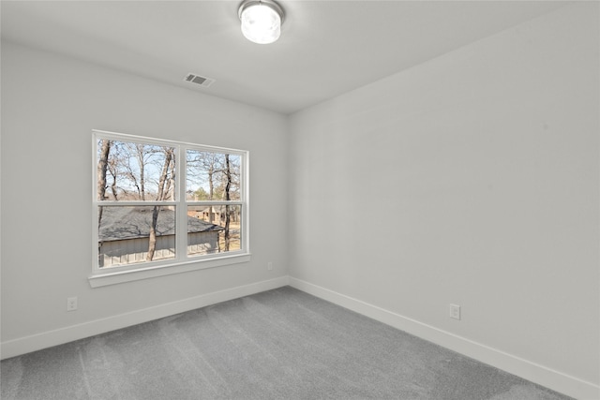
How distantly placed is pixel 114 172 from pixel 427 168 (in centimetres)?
321

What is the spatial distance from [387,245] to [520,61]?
1.95 metres

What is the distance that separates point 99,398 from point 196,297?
1.56 m

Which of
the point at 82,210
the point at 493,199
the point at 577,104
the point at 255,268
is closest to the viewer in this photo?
the point at 577,104

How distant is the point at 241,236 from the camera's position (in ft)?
13.3

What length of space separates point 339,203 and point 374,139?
0.91 metres

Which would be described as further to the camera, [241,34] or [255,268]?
[255,268]

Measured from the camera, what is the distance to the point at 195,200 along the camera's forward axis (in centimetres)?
360

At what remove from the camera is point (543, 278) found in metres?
2.07

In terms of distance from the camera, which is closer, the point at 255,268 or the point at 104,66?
the point at 104,66

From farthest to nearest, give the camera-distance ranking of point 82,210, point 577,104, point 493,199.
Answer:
point 82,210
point 493,199
point 577,104

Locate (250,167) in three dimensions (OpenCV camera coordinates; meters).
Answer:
(-0.70, -0.46, 4.02)

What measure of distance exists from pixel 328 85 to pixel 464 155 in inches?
65.7

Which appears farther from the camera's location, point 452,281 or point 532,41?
point 452,281

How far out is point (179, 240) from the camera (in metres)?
3.44

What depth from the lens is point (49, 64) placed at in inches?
101

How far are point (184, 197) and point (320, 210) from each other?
68.9 inches

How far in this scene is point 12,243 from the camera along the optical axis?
95.0 inches

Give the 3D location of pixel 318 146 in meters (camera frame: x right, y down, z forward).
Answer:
(0.25, -0.74, 3.93)

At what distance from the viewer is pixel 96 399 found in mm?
1912

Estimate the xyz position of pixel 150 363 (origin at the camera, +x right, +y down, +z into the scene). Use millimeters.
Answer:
(-1216, 1334, 2312)

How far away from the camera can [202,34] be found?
2.32 meters

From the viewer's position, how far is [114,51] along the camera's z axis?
2.58m
